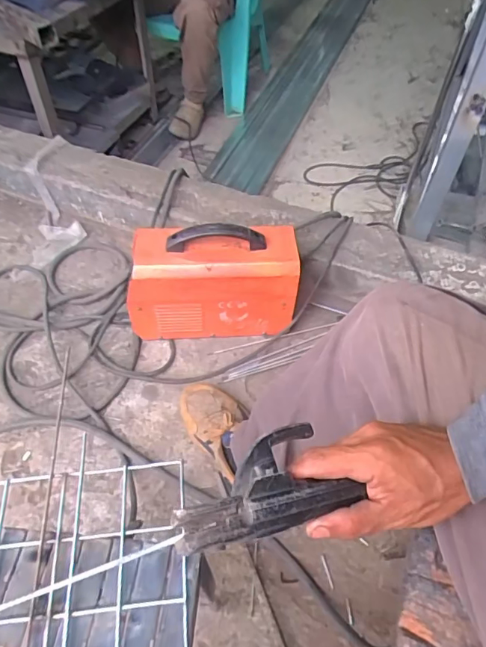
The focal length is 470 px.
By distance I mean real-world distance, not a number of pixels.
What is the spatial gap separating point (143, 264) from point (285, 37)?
2.272 metres

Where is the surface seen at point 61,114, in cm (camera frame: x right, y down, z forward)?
(-63.4, -73.1, 162.8)

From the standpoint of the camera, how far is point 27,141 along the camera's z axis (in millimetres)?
1214

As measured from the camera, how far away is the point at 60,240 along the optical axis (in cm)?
114.2

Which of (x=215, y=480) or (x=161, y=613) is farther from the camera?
(x=215, y=480)

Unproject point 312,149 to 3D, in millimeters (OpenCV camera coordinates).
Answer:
(284, -710, 1895)

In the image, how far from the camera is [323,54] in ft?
7.768

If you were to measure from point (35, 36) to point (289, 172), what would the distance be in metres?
0.950

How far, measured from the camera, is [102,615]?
36.8 cm

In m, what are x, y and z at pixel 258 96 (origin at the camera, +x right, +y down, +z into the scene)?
(0.070, -1.039, 2.133)

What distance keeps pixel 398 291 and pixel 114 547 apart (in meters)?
0.349

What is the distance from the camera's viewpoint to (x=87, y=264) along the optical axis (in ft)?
3.673

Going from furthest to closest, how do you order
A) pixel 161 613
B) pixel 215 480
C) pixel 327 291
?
pixel 327 291, pixel 215 480, pixel 161 613

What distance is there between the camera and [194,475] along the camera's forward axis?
822mm

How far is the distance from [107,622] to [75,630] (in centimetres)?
2.4

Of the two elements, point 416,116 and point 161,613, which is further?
point 416,116

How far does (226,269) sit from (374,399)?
0.455 metres

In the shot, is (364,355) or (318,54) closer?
(364,355)

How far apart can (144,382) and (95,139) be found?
3.740ft

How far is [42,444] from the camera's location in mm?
860

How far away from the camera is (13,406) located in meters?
0.907

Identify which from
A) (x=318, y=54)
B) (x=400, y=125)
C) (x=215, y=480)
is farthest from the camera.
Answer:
(x=318, y=54)

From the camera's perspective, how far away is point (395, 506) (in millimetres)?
324
